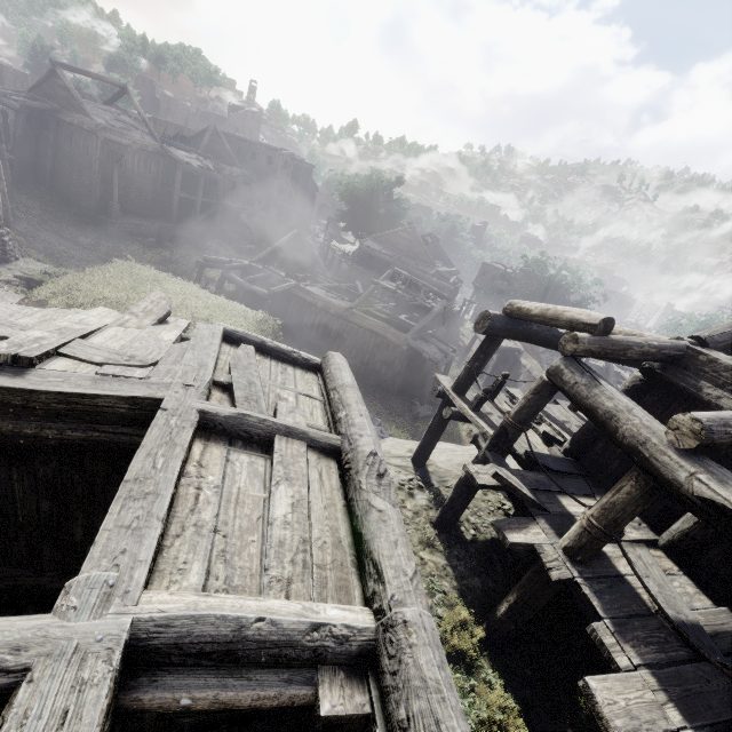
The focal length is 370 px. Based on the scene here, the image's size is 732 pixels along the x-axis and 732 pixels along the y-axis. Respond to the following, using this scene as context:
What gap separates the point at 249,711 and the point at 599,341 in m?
7.14

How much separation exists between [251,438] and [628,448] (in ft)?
15.8

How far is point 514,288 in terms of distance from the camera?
4031 centimetres

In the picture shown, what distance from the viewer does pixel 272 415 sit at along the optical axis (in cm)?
482

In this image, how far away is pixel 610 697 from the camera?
12.5 feet

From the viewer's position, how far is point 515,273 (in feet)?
143

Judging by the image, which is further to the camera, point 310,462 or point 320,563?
point 310,462

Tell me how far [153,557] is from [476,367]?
770 centimetres

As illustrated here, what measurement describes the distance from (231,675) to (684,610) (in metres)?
5.90

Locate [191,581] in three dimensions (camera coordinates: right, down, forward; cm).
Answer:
(-126, 156, 265)

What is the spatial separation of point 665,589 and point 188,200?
1602 inches

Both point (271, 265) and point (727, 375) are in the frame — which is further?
point (271, 265)

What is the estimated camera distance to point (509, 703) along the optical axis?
5.70 m

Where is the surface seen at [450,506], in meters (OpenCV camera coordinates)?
(1.85, 3.09, 8.06)

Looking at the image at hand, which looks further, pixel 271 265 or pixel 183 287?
pixel 271 265

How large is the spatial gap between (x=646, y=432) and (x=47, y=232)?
104ft

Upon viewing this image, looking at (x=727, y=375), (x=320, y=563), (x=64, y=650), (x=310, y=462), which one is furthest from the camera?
(x=727, y=375)

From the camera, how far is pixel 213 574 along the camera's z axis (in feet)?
9.16

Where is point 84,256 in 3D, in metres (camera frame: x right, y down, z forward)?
(-18.37, -7.12, 23.84)

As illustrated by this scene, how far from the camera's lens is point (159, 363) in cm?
461

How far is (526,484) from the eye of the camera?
21.5ft

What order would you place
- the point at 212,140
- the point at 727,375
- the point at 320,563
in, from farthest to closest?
1. the point at 212,140
2. the point at 727,375
3. the point at 320,563

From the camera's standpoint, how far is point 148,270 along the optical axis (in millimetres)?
18219
